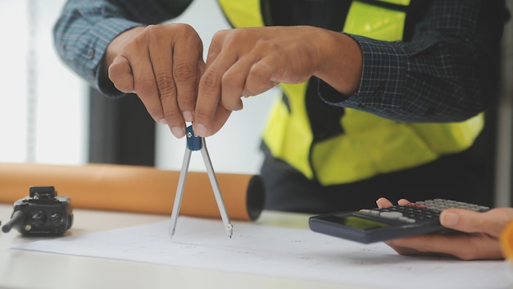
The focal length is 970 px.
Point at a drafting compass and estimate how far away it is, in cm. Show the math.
Location: (211, 176)
Endpoints: (190, 126), (230, 237)
Apparent span = √((230 - 190)² + (237 - 126)²) = 118 px
True span ≈ 10.3 cm
Distance = focal length × true span / apparent span = 970 × 10.3 / 118 = 84.7 cm
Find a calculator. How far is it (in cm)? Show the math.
Location: (387, 220)
Endpoints: (311, 230), (488, 208)
Apparent span = √((488 - 311)² + (230 - 208)²) = 178 px
True span ≈ 14.0 cm
Distance = focal length × true span / apparent span = 970 × 14.0 / 178 = 76.3 cm
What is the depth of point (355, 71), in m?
0.937
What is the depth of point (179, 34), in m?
0.863
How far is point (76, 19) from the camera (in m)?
1.186
